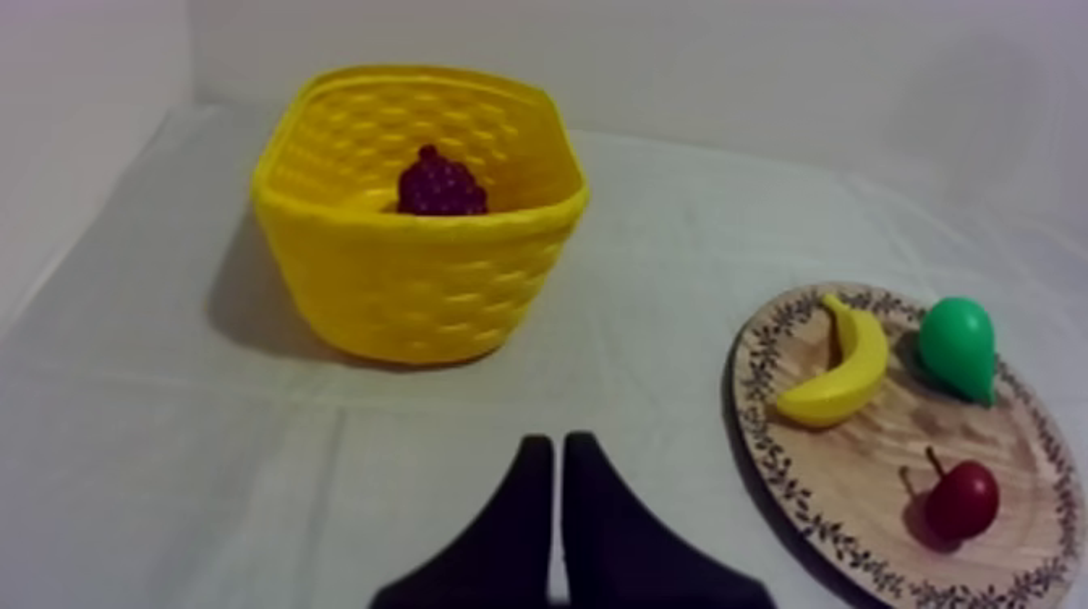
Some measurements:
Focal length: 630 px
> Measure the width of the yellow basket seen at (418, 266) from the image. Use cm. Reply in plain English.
Looks like 18cm.
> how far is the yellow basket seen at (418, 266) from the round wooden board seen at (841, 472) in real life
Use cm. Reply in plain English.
Roughly 29cm in a straight line.
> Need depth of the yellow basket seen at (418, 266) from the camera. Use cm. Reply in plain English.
Estimated at 32cm.
